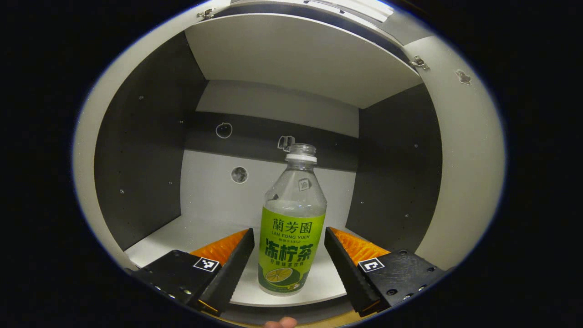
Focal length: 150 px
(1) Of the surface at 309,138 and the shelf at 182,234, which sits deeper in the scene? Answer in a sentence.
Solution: The farther one is the surface at 309,138.
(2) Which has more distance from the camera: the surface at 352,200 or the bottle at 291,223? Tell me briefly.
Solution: Probably the surface at 352,200.
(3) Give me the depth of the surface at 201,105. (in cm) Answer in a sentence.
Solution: The camera is 29.2 cm from the surface at 201,105.
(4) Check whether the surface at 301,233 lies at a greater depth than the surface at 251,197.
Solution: No.
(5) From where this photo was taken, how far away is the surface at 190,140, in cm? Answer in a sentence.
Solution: The camera is 28.7 cm from the surface at 190,140.
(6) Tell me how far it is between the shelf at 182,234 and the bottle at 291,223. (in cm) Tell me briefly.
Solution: Just about 28.4 cm.
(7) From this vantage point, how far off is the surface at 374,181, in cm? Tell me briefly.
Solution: Somewhere near 32.9 cm.
